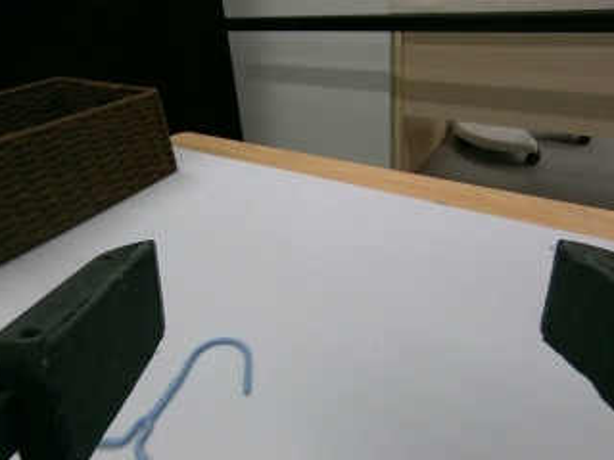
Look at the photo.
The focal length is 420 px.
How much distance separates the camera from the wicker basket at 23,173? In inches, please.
18
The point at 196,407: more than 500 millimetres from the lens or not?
No.
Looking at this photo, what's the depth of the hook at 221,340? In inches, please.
13
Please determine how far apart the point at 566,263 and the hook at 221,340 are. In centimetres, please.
28
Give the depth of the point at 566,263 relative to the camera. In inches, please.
3
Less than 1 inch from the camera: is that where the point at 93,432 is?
No.
